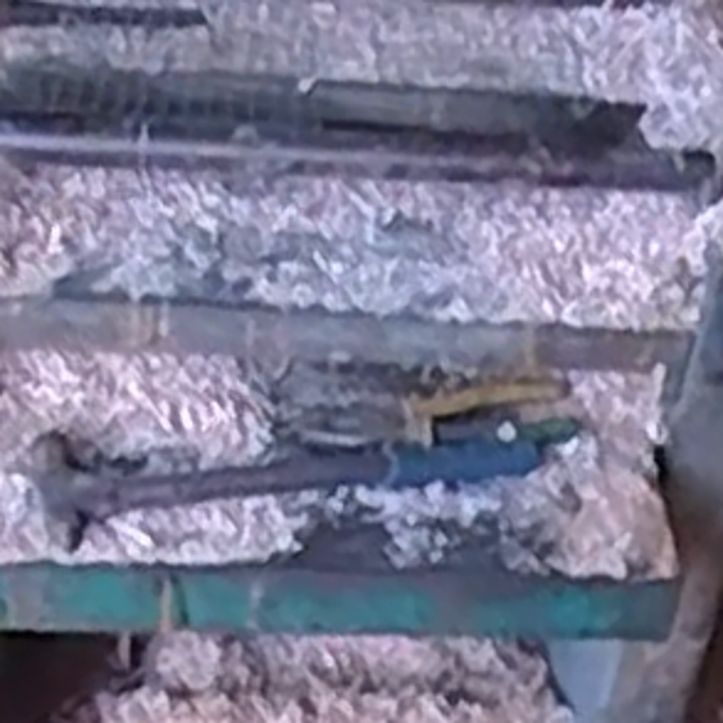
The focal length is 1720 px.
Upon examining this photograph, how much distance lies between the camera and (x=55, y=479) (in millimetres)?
1158

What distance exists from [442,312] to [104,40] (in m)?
0.362

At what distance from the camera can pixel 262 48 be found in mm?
1337

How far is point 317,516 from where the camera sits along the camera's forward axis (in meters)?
1.175

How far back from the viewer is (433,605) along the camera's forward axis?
1.167m

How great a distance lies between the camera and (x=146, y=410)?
1.242 m

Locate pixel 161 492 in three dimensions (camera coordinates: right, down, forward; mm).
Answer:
(-136, 89, 1176)

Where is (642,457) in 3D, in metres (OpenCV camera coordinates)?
(0.203, 0.069, 1.239)

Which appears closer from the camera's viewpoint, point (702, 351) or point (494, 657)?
point (702, 351)

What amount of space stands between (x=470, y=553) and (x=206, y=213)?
1.010 ft

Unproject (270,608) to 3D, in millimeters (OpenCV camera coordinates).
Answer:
(-61, 165, 1163)

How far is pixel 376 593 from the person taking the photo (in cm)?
115.8

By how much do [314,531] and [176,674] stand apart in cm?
47.4

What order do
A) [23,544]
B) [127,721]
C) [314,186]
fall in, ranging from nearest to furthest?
[23,544] < [314,186] < [127,721]

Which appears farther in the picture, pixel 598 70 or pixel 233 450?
pixel 598 70

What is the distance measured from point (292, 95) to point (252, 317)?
206mm

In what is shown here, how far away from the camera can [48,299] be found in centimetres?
118.3

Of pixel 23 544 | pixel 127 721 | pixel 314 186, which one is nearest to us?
pixel 23 544

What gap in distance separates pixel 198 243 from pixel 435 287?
17.0cm

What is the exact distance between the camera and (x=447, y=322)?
117.6 centimetres

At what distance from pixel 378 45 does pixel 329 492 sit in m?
0.379

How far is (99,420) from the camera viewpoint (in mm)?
1258

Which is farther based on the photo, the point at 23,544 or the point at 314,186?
the point at 314,186
